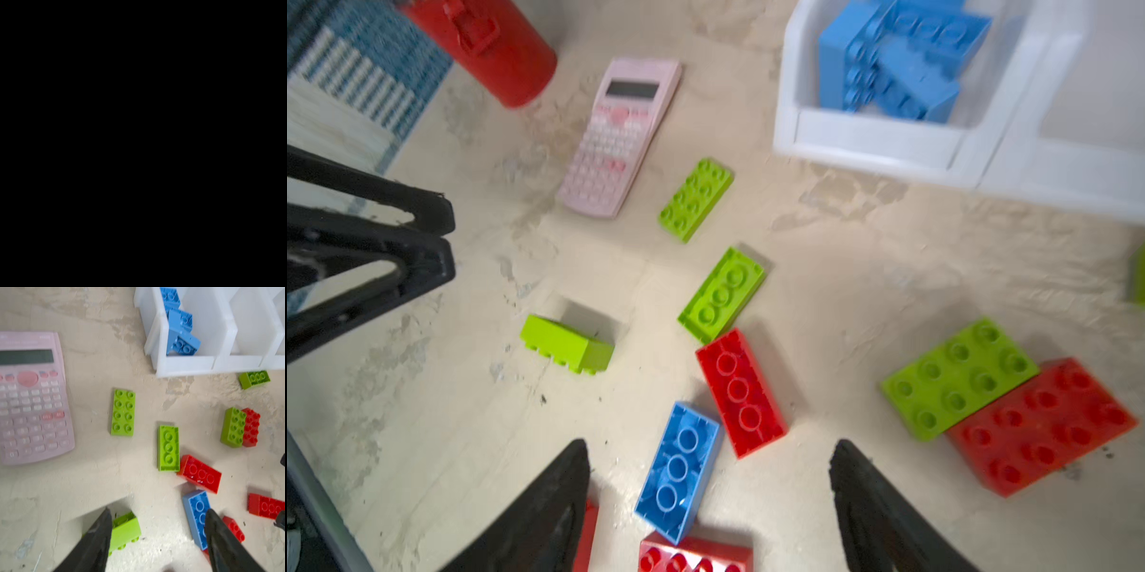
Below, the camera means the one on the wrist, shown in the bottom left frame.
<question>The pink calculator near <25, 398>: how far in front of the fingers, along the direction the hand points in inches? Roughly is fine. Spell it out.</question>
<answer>five inches</answer>
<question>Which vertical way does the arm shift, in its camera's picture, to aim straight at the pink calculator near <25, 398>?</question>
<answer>up</answer>
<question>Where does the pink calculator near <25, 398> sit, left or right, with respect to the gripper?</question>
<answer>left</answer>
